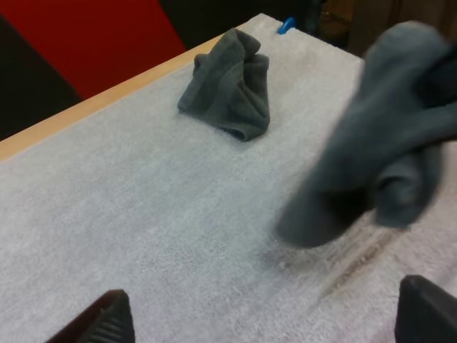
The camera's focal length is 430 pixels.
held towel position in the image: x=378, y=143
crumpled towel (x, y): x=232, y=86
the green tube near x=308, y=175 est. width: No green tube visible.
